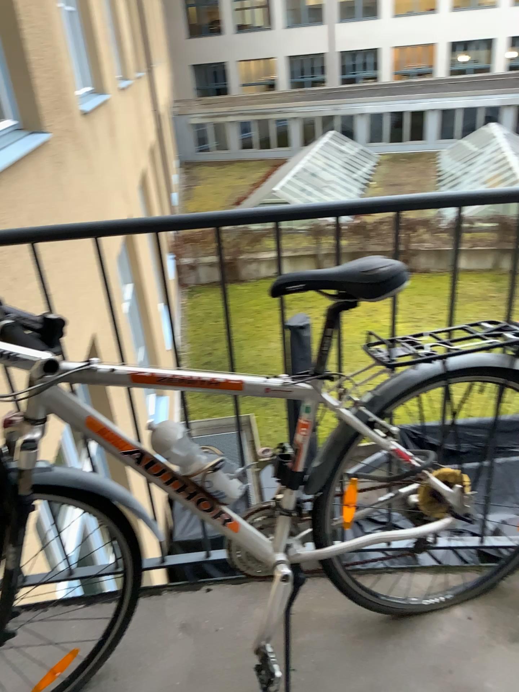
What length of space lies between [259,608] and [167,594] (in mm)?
252

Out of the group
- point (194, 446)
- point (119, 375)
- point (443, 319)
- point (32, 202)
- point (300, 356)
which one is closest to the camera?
point (119, 375)

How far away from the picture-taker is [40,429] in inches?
41.2

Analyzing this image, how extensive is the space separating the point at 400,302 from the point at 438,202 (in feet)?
0.87

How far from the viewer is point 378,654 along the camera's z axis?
1369 millimetres

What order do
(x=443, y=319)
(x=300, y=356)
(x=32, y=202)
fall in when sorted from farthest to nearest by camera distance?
(x=32, y=202) > (x=443, y=319) > (x=300, y=356)

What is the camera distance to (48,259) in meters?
2.77

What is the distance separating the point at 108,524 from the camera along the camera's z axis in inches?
49.8

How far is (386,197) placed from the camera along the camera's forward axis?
1.22 metres

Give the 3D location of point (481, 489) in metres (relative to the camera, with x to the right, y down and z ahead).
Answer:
(0.50, 0.34, 1.30)

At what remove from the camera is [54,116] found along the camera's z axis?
11.1 feet

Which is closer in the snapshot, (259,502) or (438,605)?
(259,502)

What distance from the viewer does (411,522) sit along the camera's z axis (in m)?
1.40

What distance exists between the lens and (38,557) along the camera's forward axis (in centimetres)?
118

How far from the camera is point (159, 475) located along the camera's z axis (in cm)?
117

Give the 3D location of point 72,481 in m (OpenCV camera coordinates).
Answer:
(-0.37, 0.28, 1.14)

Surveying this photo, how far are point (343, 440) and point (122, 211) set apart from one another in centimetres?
398

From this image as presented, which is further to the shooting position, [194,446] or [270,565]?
[270,565]

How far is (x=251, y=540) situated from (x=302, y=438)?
0.84 ft

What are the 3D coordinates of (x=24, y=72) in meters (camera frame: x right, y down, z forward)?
(-1.32, -1.49, 3.23)

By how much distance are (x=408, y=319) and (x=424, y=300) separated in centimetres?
10

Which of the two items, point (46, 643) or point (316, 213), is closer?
point (316, 213)

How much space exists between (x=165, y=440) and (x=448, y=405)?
0.65m
